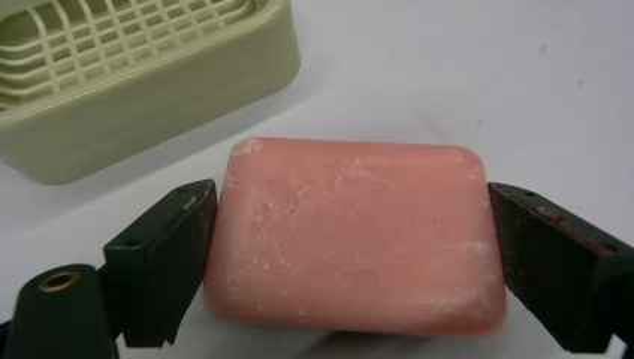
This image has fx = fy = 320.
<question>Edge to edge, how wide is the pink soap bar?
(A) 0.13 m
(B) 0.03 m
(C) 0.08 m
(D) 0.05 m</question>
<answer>(D)</answer>
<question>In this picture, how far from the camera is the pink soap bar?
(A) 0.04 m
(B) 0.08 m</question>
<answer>(B)</answer>
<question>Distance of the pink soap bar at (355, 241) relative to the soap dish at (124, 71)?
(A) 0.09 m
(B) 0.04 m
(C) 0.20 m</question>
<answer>(A)</answer>
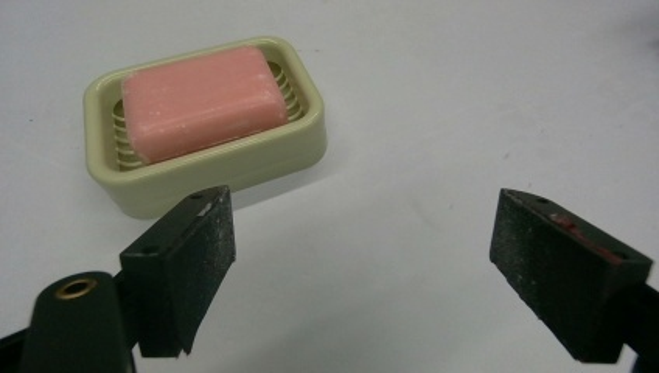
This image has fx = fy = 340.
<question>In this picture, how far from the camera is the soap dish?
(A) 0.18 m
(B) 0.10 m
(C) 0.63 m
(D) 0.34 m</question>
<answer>(A)</answer>
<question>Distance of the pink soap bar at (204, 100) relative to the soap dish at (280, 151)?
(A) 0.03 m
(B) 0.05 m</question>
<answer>(B)</answer>
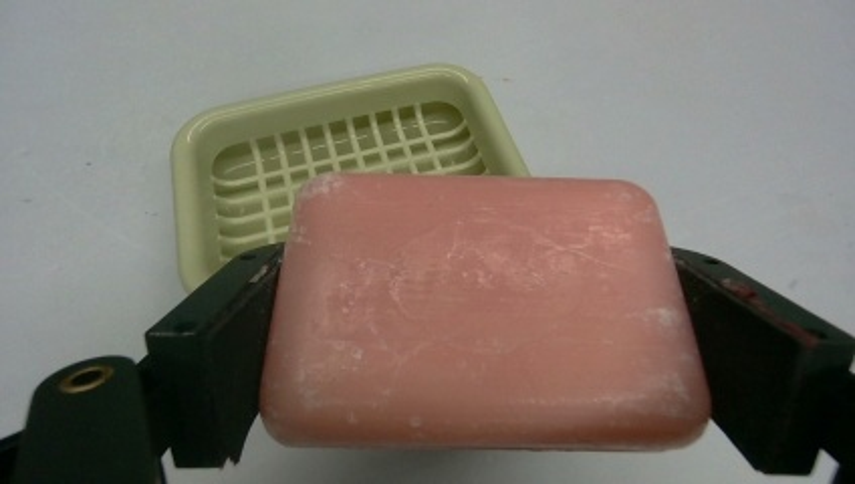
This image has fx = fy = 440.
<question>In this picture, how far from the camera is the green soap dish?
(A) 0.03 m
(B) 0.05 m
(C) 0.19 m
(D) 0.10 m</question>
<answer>(C)</answer>
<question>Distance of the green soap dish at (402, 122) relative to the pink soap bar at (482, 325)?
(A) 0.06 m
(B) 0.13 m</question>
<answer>(B)</answer>
